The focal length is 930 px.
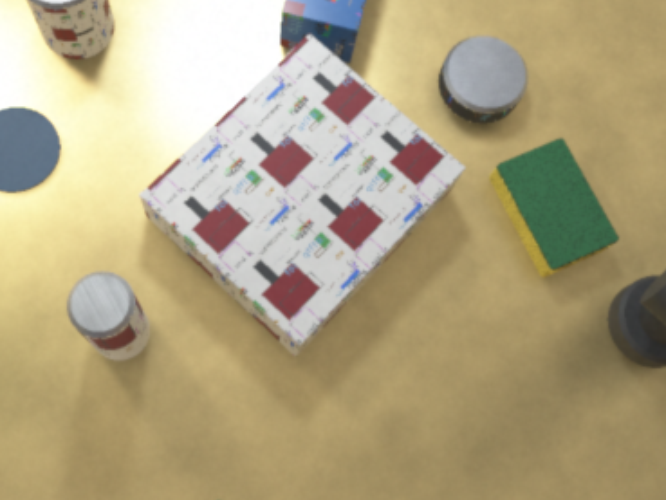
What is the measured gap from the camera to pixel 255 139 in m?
0.84

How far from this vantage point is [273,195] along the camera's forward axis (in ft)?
2.73

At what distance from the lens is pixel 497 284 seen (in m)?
0.90

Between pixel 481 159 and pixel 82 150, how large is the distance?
39.3 centimetres

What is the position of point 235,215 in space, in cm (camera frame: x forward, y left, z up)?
(82.5, 8.6, 3.1)

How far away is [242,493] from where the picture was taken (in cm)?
83.3

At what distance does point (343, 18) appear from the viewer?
88.0 centimetres

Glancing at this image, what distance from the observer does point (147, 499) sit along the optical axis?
2.703 feet

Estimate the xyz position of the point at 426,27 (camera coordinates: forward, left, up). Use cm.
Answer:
(96.4, -9.8, 23.2)

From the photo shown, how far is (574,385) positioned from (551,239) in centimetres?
13.7

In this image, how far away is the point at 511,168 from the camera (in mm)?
894

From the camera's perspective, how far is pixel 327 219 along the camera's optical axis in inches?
32.75
